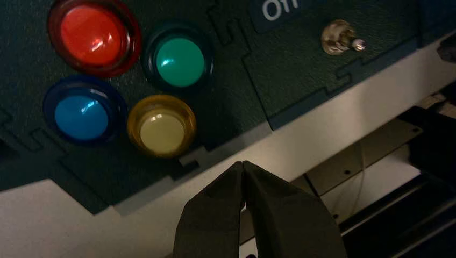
Query: Is the yellow button at 162,133 more than 2 inches wide, edge to edge?
Result: no
Query: Could you estimate how far the yellow button at 162,133 is from the camera? No need to be exact. Don't use digits.
Result: four inches
Query: The blue button at 82,117 is how far from the camera? No need to be exact. Don't use digits.
Result: four inches
